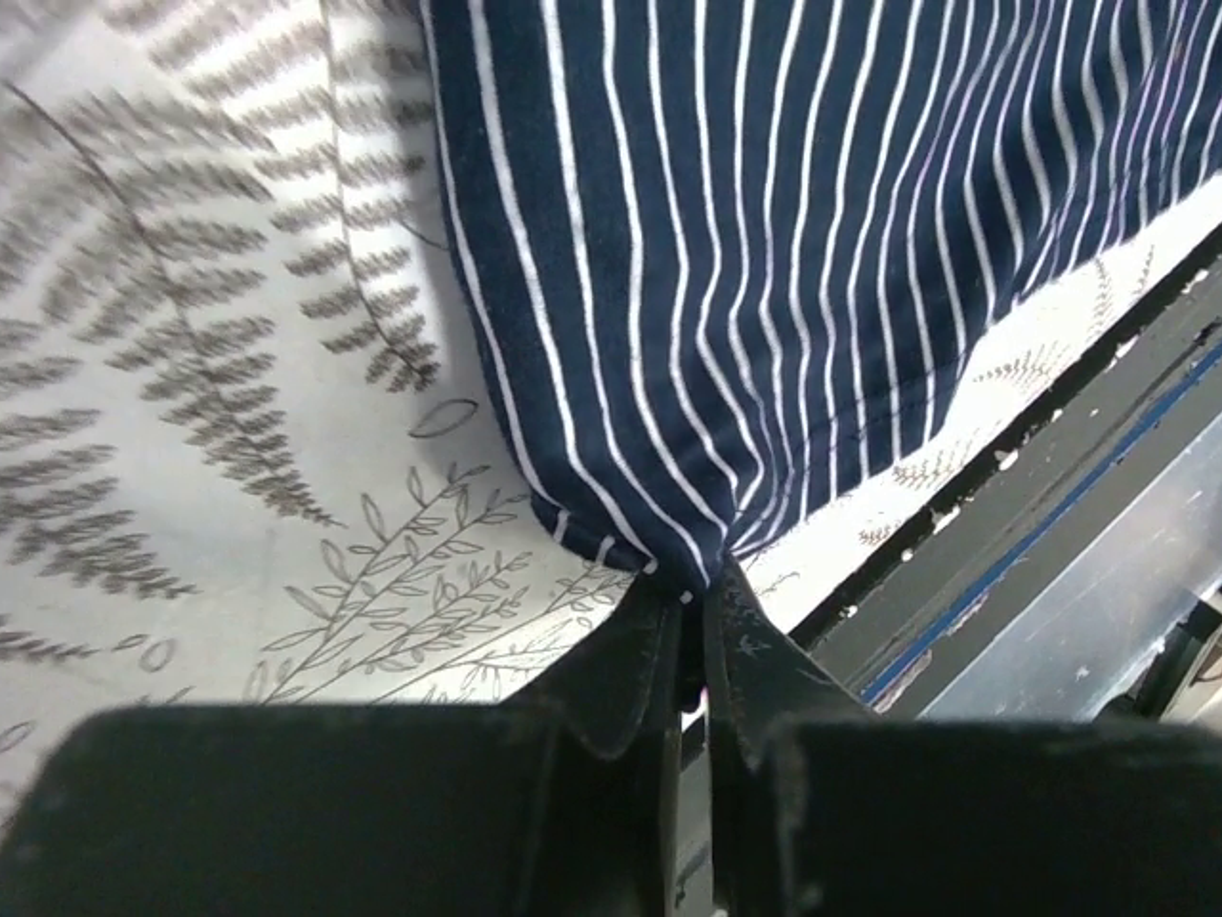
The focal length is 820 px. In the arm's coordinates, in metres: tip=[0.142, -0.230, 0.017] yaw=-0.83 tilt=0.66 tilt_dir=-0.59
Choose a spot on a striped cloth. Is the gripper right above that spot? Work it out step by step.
Striped cloth: at (770, 190)
Spot straight below the gripper: (663, 539)
Gap right in the image ≈ 0.019 m
Gap up in the image ≈ 0.064 m
Image right, in the arm's axes = (cos(yaw), sin(yaw)) = (cos(-0.83), sin(-0.83)) = (0.675, -0.738)
Image up, in the arm's axes = (-sin(yaw), cos(yaw)) = (0.738, 0.675)
Move = gap right × image right + gap up × image up = 0.019 × (0.675, -0.738) + 0.064 × (0.738, 0.675) = (0.060, 0.029) m
Goal = tip + move = (0.142, -0.230) + (0.060, 0.029) = (0.202, -0.201) m
Length of the move = √(0.060² + 0.029²) = 0.067 m
Lined up (within 0.02 m)? 0.067 ≥ 0.02, so no
